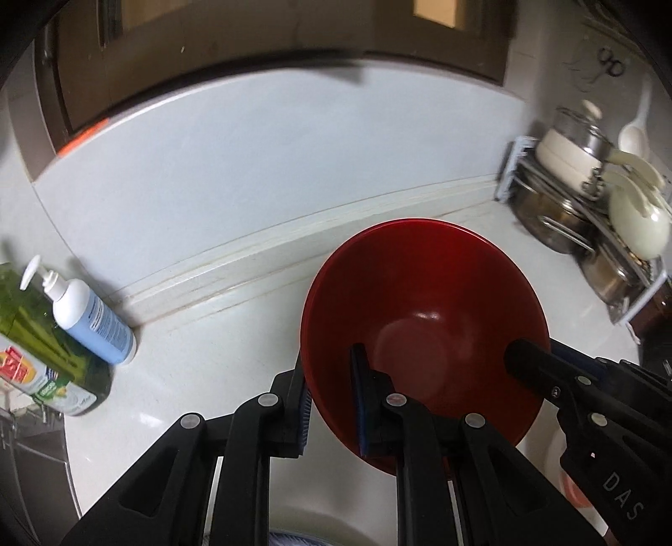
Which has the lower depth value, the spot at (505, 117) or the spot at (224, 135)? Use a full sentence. In the depth comparison of the spot at (505, 117) and the spot at (224, 135), the closer one is the spot at (224, 135).
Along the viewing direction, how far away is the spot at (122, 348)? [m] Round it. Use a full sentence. The distance between the lens and the spot at (122, 348) is 0.23 m.
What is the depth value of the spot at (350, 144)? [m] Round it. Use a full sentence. From the viewpoint of this photo, the spot at (350, 144) is 0.27 m away.
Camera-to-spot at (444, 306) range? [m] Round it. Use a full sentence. The spot at (444, 306) lies at roughly 0.15 m from the camera.
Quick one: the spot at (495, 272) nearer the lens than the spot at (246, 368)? Yes.
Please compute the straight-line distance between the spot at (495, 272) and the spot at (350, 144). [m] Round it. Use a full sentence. The real-world distance between the spot at (495, 272) and the spot at (350, 144) is approximately 0.23 m.
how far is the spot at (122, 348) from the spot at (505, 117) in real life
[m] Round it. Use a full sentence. Taking depth into account, the spot at (505, 117) and the spot at (122, 348) are 0.70 m apart.
